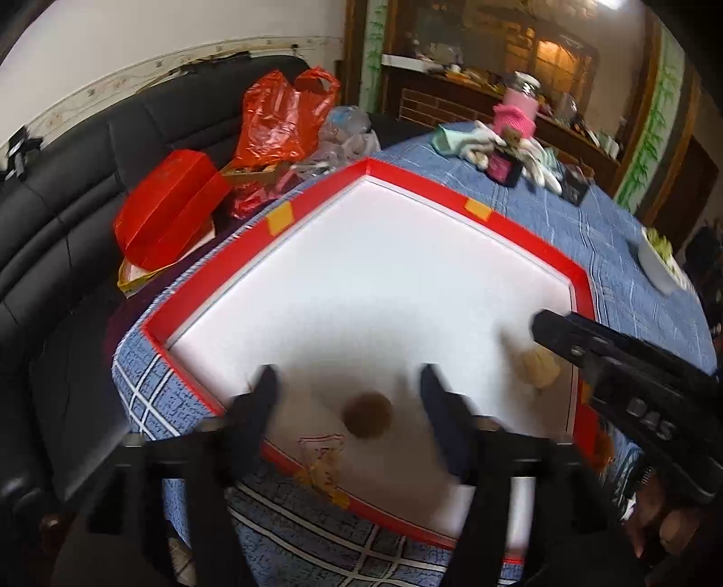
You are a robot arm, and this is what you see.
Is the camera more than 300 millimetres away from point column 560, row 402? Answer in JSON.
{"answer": false}
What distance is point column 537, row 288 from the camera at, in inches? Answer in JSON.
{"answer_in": 7.2}
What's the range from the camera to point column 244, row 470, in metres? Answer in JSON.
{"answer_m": 0.069}
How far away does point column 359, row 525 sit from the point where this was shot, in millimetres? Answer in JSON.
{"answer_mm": 84}
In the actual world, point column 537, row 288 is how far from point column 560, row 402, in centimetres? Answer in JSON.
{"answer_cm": 9.4}
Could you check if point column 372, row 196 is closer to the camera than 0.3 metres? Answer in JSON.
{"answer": true}
